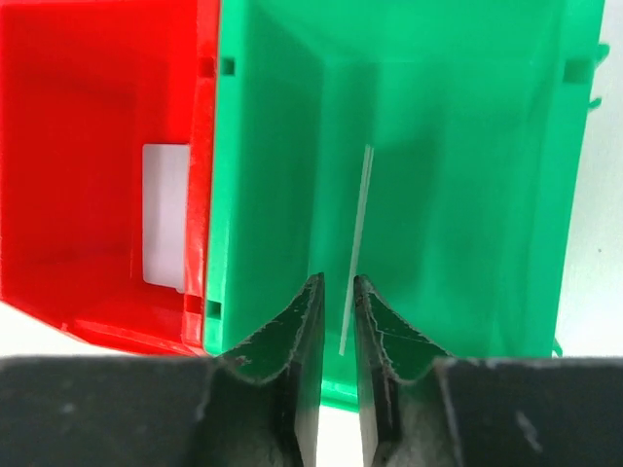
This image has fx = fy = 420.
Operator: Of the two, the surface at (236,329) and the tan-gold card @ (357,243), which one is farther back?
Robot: the tan-gold card @ (357,243)
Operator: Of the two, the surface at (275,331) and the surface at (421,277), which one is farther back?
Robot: the surface at (421,277)
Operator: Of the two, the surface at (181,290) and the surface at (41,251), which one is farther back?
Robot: the surface at (181,290)
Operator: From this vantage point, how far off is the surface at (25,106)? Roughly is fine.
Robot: about 20cm
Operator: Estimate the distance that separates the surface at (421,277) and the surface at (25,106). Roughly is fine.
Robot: about 20cm
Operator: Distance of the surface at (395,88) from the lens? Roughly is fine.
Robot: about 20cm
